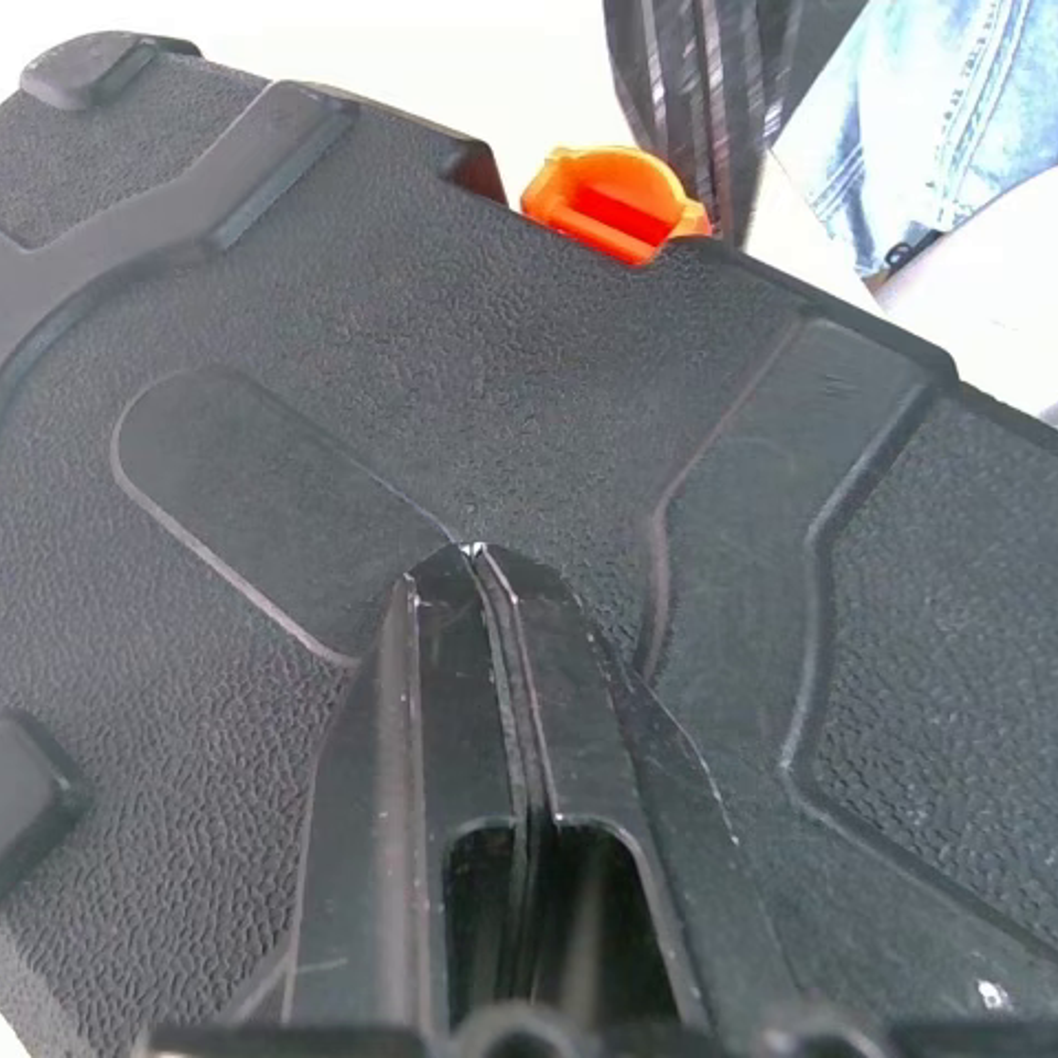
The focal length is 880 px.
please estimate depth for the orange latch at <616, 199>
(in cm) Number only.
12.6
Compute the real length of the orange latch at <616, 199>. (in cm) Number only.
2.4
